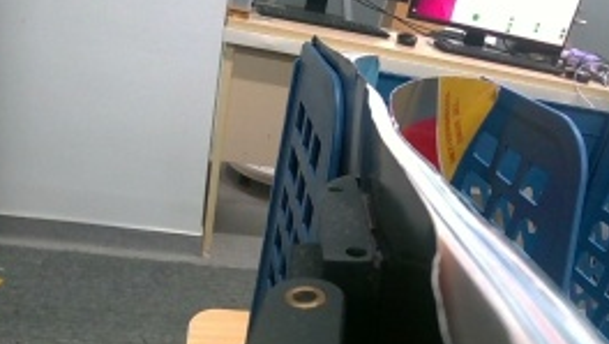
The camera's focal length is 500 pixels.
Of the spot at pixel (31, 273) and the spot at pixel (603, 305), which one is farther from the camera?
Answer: spot at pixel (31, 273)
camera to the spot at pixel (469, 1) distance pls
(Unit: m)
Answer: 1.79
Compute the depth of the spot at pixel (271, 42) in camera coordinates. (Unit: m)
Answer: 1.43
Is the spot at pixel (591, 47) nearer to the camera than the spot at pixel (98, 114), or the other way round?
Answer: spot at pixel (98, 114)
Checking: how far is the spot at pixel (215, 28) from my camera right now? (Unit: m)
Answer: 1.39
